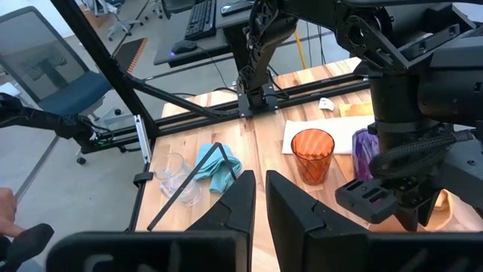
Operator: Does the end effector need a leftward or rightward shift to align with the amber translucent cup?
Robot: Right
Operator: Estimate depth: the amber translucent cup. Roughly is fine. Say it as you would aloud.
Robot: Fifty-three centimetres
